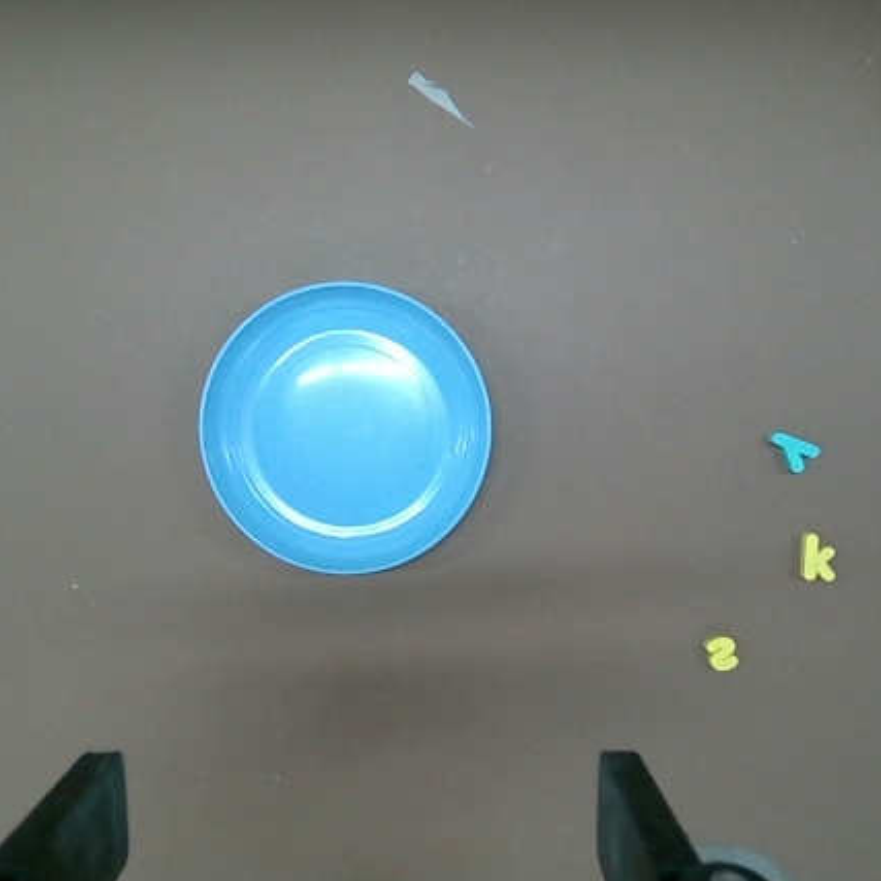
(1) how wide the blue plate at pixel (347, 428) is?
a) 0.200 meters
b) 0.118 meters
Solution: a
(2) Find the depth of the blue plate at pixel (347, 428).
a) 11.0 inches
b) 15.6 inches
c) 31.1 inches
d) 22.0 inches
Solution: d
